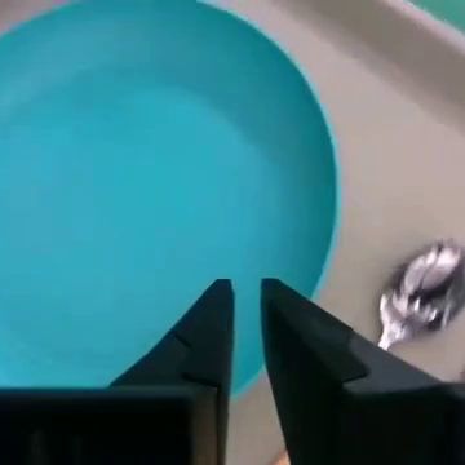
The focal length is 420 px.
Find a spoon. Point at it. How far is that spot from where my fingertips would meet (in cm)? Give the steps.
Where the fingertips would meet: pixel (255, 303), depth ≈ 10.9 cm
Spoon: pixel (429, 287), depth ≈ 20.7 cm
Forward = object depth - fingertip depth = 20.7 - 10.9 = 9.8 cm
Right of the fingertips ≈ 9.6 cm
Down from the fingertips ≈ 0.9 cm
Distance = sqrt(forward^2 + right^2 + down^2) = sqrt(9.8^2 + 9.6^2 + 0.9^2) = 13.7 cm
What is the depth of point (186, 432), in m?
0.04
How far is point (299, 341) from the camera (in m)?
0.08
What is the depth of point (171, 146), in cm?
24.9
